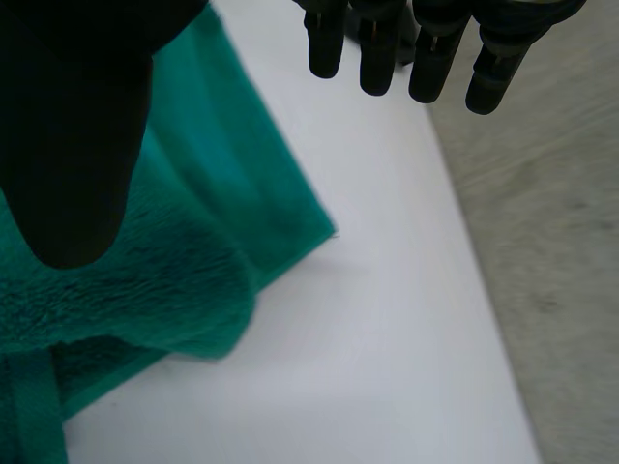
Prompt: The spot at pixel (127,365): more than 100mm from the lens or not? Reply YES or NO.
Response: YES

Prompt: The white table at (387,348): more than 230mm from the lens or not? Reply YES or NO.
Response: YES

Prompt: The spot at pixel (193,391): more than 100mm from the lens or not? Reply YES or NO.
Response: YES

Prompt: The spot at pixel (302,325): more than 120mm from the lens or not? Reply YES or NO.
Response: YES

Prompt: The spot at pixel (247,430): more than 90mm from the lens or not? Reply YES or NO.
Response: YES

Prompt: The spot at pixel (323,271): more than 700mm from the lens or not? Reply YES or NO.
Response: NO

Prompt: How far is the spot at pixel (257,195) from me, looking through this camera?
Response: about 282mm

